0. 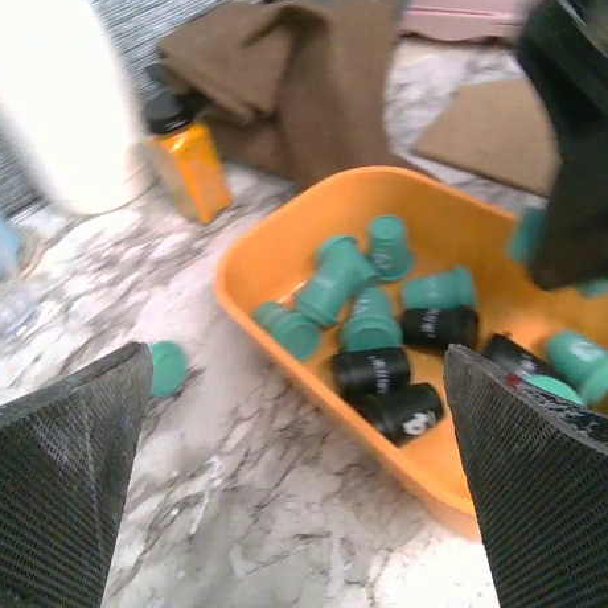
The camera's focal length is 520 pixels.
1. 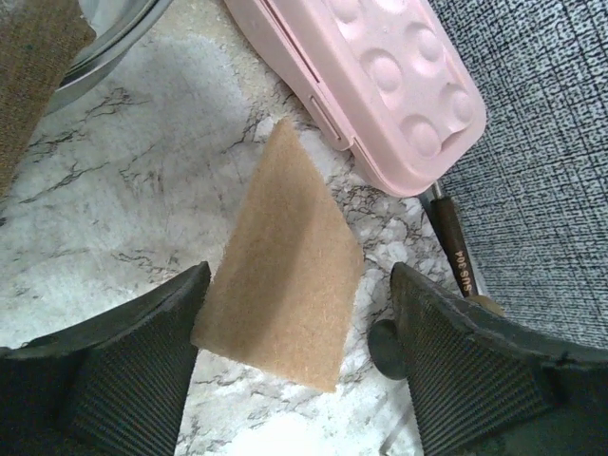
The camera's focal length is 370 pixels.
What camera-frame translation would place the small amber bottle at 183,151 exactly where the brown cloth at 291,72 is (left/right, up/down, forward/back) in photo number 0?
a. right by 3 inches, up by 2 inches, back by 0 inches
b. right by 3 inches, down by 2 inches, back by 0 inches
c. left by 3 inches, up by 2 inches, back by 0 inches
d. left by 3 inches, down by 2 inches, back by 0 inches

a

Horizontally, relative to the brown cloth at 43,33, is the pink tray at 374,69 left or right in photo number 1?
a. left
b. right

b

